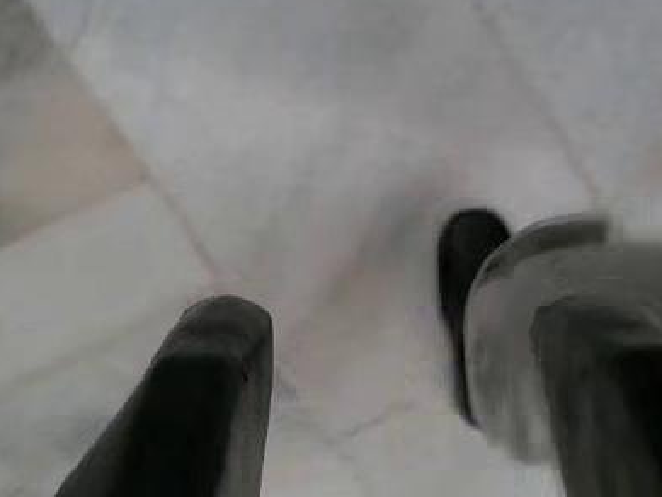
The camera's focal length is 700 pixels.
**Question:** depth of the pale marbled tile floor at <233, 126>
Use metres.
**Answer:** About 0.616 metres

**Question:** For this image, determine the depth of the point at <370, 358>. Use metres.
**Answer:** About 0.621 metres

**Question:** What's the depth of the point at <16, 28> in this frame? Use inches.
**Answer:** About 24.7 inches

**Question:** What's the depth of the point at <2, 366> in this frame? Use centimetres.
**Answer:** About 65.3 centimetres

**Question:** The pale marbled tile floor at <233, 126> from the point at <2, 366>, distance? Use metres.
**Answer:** About 0.313 metres

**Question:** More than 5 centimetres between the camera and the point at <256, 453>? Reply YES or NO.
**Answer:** YES

